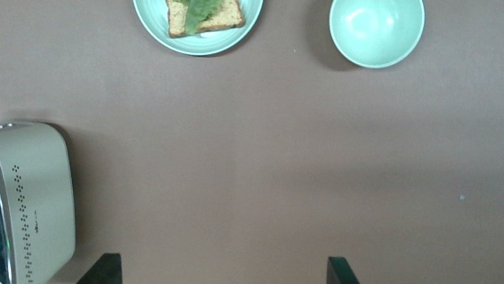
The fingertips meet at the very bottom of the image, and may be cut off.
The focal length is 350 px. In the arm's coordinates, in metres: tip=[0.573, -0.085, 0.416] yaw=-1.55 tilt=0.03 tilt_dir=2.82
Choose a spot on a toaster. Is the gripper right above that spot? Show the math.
Toaster: at (14, 197)
Spot straight below the gripper: (243, 150)
Gap right in the picture ≈ -0.287 m
Gap up in the picture ≈ -0.034 m
Picture right, in the arm's axes = (cos(yaw), sin(yaw)) = (cos(-1.55), sin(-1.55)) = (0.021, -1.000)
Picture up, in the arm's axes = (-sin(yaw), cos(yaw)) = (1.000, 0.021)
Move = gap right · picture right + gap up · picture up = -0.287 · (0.021, -1.000) + (-0.034) · (1.000, 0.021) = (-0.040, 0.286) m
Goal = tip + move = (0.573, -0.085) + (-0.040, 0.286) = (0.533, 0.201) m
Length of the move = √((-0.040)² + 0.286²) = 0.289 m
Lined up (within 0.02 m)? 0.289 ≥ 0.02, so no
